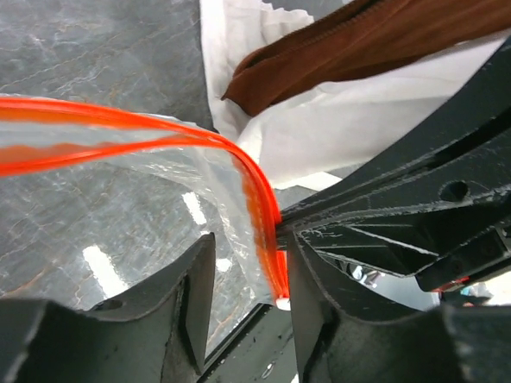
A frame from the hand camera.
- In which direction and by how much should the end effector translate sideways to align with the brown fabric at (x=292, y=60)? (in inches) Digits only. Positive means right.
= +1.6
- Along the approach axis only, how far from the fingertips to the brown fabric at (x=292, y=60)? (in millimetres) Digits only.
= 241
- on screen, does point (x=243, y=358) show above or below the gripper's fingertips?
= below
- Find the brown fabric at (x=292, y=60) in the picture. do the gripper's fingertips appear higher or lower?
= lower
